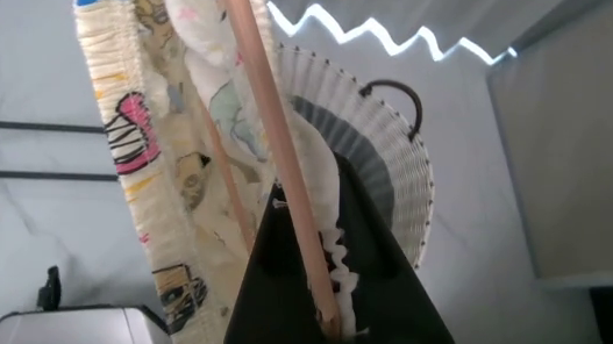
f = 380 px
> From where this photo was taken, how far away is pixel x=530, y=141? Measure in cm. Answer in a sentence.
The range from the camera to pixel x=530, y=141 is 137.4 centimeters.
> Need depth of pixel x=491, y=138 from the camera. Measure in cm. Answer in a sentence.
The estimated depth of pixel x=491, y=138 from the camera is 143.1 centimeters.
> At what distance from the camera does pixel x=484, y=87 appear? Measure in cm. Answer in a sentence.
The z-distance from the camera to pixel x=484, y=87 is 148.1 centimeters.
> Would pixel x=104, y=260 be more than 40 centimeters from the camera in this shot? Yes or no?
yes
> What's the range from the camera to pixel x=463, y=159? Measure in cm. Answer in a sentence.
The estimated depth of pixel x=463, y=159 from the camera is 136.9 centimeters.
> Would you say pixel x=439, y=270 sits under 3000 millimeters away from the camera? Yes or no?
yes
